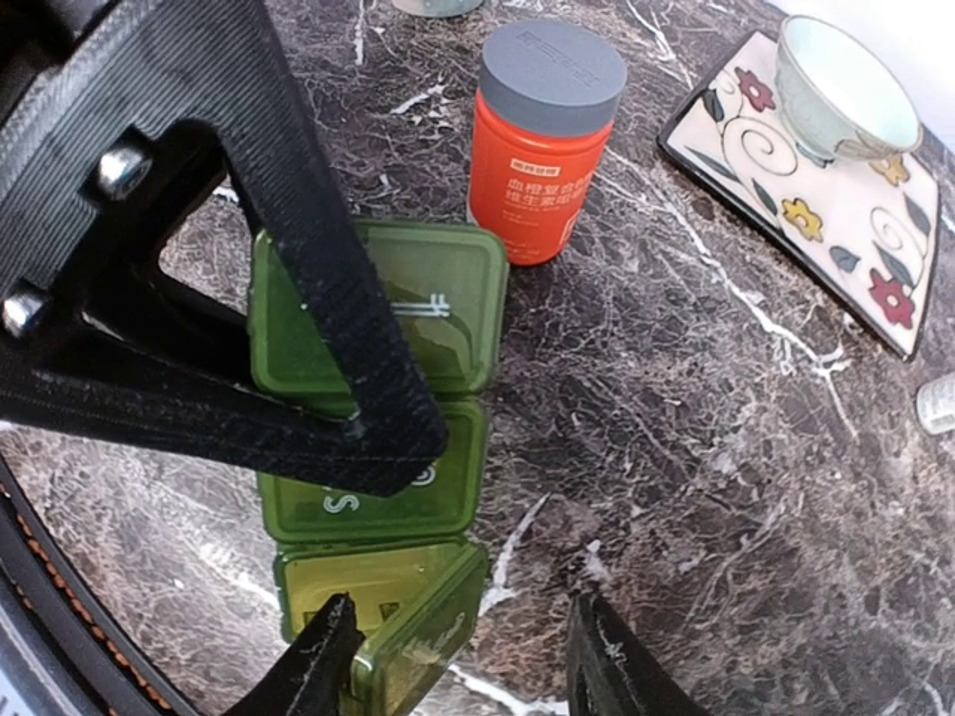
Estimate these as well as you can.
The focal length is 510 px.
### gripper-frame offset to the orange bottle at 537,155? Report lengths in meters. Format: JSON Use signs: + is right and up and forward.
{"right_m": 0.025, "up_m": 0.079, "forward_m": 0.120}

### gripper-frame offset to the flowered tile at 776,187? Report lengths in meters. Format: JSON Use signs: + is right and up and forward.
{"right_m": 0.194, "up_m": 0.069, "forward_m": 0.224}

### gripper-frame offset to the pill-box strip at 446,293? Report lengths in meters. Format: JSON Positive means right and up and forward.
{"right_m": -0.003, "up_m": 0.062, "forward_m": 0.015}

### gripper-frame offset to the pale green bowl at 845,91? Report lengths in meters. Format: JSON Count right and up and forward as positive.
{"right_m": 0.272, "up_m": 0.148, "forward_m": 0.256}

